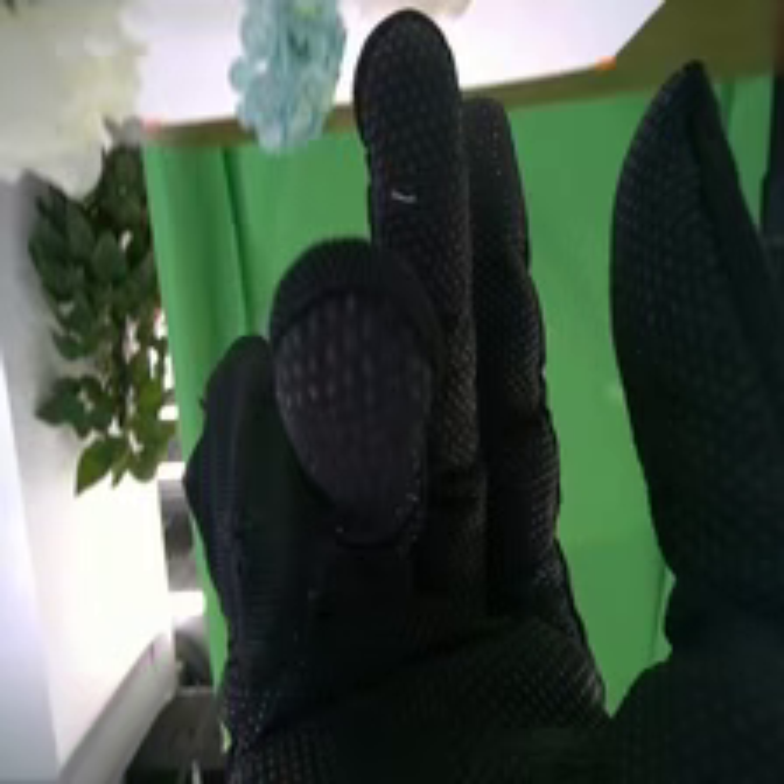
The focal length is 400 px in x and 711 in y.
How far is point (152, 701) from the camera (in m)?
2.876
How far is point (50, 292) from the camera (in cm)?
219.6
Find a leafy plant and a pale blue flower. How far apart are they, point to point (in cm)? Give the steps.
Leafy plant: pixel (92, 260), depth ≈ 221.6 cm
Pale blue flower: pixel (288, 71), depth ≈ 13.6 cm
Gap across the image ≈ 171.3 cm
Depth gap = 221.6 − 13.6 = 208.0 cm
Distance = √(gap across the image² + depth gap²) = √(171.3² + 208.0²) = 269.5 cm
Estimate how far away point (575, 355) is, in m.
1.120
